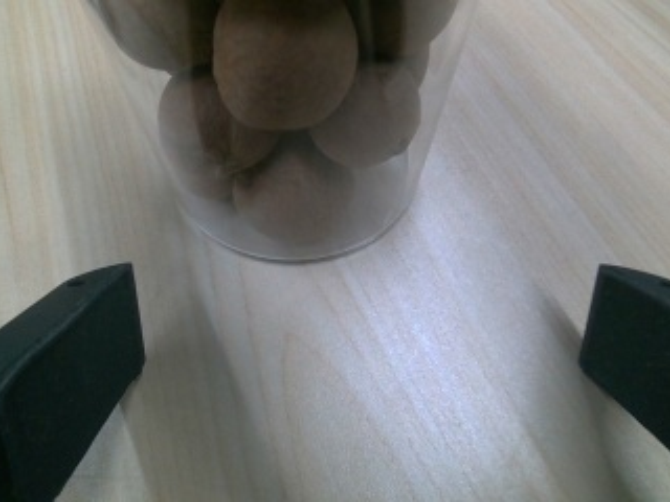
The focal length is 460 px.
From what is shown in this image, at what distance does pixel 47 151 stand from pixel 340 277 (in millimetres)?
86

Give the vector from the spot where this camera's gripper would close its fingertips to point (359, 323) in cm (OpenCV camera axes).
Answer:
(0.1, 1.2, 0.4)

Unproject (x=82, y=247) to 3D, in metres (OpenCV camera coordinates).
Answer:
(-0.057, -0.001, 0.100)

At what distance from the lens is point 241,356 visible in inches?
3.60

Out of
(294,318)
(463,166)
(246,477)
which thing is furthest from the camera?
(463,166)

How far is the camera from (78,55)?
15.8cm

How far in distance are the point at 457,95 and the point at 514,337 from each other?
8.6 cm

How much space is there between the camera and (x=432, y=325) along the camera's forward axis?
0.12 meters

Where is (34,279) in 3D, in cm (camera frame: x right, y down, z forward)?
(-6.4, 0.6, 9.5)

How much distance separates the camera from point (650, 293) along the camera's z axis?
0.07m

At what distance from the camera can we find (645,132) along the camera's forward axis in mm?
152

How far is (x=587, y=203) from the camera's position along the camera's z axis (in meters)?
0.14

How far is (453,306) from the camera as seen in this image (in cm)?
12.0

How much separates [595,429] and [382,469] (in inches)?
1.96

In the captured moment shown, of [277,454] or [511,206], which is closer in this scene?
[277,454]

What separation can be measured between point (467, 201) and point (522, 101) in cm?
4.9

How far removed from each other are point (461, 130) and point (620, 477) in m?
0.10

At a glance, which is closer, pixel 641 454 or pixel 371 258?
pixel 641 454

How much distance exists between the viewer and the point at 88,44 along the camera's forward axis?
162mm

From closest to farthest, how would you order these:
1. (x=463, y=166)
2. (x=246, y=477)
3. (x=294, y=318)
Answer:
(x=246, y=477) → (x=294, y=318) → (x=463, y=166)

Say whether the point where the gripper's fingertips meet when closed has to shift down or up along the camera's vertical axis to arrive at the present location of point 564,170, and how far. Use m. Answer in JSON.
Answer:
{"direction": "up", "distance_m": 0.032}

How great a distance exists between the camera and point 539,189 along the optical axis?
139 mm

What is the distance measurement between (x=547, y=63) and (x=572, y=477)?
0.448ft

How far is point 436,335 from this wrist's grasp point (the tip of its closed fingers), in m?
0.03

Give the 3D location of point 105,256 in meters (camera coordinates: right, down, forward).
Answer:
(-0.051, 0.001, 0.100)

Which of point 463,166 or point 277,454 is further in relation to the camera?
point 463,166

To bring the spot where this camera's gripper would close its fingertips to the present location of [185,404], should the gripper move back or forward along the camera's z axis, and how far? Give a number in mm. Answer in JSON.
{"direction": "back", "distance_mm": 26}
